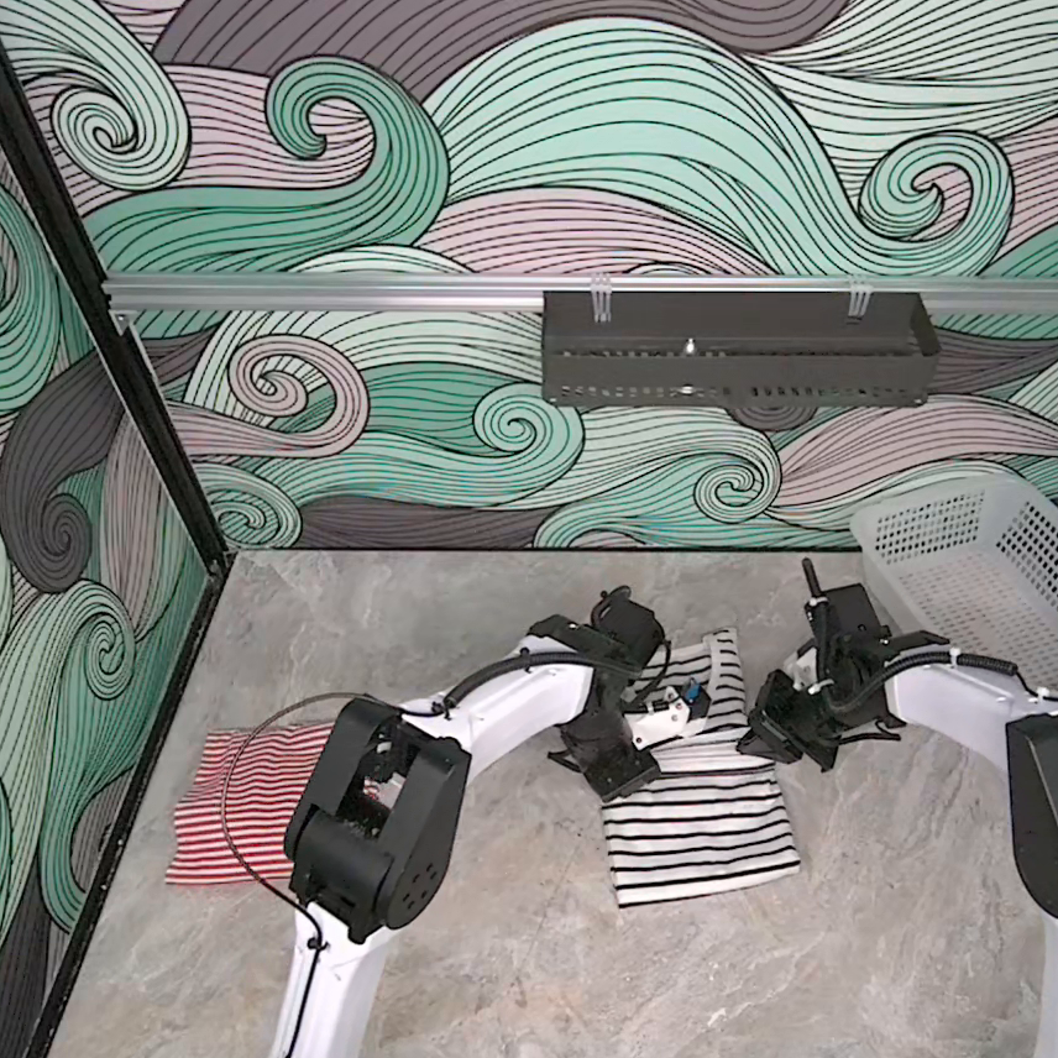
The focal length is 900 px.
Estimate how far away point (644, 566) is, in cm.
123.0
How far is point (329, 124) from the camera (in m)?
0.852
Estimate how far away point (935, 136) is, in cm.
86.4
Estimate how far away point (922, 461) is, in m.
1.170
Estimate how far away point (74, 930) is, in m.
0.947
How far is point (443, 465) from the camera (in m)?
1.174
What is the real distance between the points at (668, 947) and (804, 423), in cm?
65.1
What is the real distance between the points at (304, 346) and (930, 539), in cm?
82.1
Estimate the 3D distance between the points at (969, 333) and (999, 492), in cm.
24.1
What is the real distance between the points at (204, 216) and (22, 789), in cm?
60.5
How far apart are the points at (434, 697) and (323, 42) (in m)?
0.619
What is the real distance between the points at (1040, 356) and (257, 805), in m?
1.013
